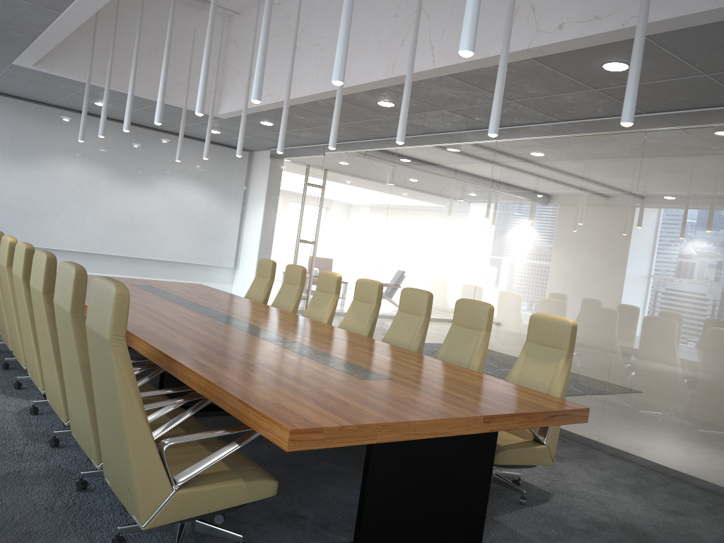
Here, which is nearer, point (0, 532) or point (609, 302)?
point (0, 532)

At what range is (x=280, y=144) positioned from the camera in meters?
6.71

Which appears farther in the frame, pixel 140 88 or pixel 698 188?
pixel 140 88

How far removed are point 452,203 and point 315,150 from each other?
147 inches

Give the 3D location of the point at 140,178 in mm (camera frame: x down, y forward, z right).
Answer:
(-1788, 12058, -4263)

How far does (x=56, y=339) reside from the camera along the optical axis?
4158 mm

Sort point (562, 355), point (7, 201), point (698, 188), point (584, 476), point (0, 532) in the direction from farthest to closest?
point (7, 201) → point (698, 188) → point (584, 476) → point (562, 355) → point (0, 532)

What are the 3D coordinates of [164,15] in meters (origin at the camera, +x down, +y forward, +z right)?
(-3.70, 9.08, -2.86)

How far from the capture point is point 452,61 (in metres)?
5.67

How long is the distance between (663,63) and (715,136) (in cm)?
140

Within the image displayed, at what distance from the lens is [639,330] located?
20.7 ft

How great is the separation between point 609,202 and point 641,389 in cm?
197

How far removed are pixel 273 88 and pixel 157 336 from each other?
190 inches

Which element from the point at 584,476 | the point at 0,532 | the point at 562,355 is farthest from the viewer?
the point at 584,476

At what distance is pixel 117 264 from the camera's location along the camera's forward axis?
1219 cm

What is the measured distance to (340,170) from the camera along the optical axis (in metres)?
10.8

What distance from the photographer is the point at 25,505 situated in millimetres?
3579

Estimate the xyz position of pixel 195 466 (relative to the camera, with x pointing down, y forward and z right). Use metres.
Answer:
(0.97, 3.12, -0.83)

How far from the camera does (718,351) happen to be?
225 inches

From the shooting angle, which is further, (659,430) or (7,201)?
(7,201)

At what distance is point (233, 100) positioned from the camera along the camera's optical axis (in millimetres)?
9316

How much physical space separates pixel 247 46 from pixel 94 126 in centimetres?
405

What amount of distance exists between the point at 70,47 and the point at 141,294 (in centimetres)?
386
